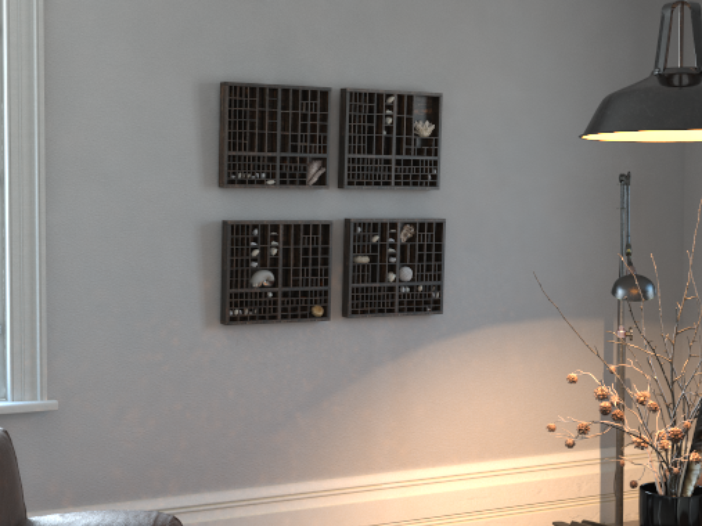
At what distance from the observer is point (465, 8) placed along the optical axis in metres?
5.39

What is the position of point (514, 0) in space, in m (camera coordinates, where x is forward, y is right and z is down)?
(5.52, 0.73, -1.17)

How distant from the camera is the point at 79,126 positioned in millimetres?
4588

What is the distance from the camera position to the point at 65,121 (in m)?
4.56

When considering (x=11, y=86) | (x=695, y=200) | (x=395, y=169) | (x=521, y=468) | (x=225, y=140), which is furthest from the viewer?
(x=695, y=200)

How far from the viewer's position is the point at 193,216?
15.8ft

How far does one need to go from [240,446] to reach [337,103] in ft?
4.81

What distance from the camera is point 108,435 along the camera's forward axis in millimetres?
4683

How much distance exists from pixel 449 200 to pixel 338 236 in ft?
1.87

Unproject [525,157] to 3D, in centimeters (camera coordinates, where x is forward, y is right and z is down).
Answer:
(558, 79, -48)

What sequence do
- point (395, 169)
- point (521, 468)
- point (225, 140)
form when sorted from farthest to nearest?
point (521, 468)
point (395, 169)
point (225, 140)

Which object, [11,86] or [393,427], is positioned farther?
[393,427]

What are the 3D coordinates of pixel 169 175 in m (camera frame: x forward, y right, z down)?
(4.76, -0.71, -0.34)

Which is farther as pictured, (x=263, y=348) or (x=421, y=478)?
(x=421, y=478)

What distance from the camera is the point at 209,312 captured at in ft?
16.0

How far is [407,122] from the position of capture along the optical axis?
5237 millimetres

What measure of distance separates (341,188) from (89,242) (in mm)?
1101

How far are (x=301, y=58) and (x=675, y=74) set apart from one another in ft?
7.38

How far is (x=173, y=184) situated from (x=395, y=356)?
4.07 ft

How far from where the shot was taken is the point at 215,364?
16.0 ft

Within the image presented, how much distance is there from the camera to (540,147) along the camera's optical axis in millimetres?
5617

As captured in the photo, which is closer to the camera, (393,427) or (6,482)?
(6,482)

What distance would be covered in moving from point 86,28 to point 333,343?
63.7 inches
